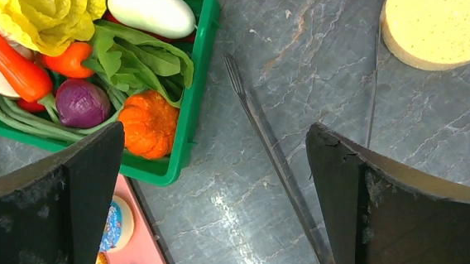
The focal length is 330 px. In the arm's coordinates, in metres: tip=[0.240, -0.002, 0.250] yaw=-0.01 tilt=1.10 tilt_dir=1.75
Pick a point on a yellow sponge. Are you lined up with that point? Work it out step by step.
Yellow sponge: pixel (438, 12)
Going straight down, the gripper lands at: (288, 140)
Gap right in the picture ≈ 0.154 m
Gap up in the picture ≈ 0.117 m
Picture right, in the arm's axes = (cos(yaw), sin(yaw)) = (cos(-0.01), sin(-0.01)) = (1.000, -0.010)
Picture up, in the arm's axes = (-sin(yaw), cos(yaw)) = (0.010, 1.000)
Move = gap right × picture right + gap up × picture up = 0.154 × (1.000, -0.010) + 0.117 × (0.010, 1.000) = (0.155, 0.115) m
Goal = tip + move = (0.240, -0.002) + (0.155, 0.115) = (0.395, 0.113) m
Distance to move = √(0.155² + 0.115²) = 0.193 m
Lined up (within 0.02 m)? 0.193 ≥ 0.02, so no
